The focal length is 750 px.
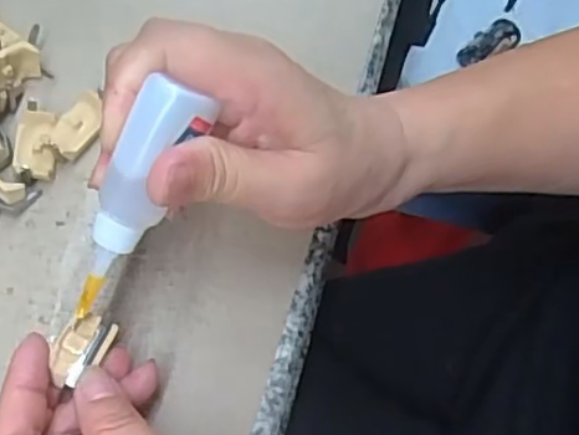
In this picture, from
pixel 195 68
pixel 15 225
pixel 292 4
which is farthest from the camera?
pixel 292 4

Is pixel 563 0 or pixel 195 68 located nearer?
pixel 195 68

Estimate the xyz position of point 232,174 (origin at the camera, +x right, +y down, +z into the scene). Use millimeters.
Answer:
(-19, -14, 247)

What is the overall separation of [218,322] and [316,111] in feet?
0.33

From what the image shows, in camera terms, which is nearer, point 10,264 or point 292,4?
point 10,264

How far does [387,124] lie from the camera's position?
0.950 ft

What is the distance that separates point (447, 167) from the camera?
0.31m

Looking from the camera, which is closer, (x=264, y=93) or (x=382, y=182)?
(x=264, y=93)

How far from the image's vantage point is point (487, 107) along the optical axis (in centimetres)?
30.7

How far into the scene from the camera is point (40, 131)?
32.8cm

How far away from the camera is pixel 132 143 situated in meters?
0.24

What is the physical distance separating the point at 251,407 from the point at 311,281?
5.8cm

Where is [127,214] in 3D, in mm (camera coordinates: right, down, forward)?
(-55, -1, 248)

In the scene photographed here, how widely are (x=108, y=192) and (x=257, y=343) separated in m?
0.10

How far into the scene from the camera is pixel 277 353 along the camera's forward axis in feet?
0.99

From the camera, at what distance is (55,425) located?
26.2 centimetres

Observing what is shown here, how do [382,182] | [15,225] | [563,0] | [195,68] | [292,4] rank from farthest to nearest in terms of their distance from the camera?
[563,0]
[292,4]
[15,225]
[382,182]
[195,68]

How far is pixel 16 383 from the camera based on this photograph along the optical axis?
0.25 metres

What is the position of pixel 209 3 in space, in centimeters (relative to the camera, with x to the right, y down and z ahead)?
(-3.9, -10.4, 37.0)

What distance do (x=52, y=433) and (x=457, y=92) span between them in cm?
20.7

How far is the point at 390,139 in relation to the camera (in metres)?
0.29

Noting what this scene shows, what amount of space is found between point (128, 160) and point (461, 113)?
137 millimetres

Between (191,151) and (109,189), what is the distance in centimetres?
3.2
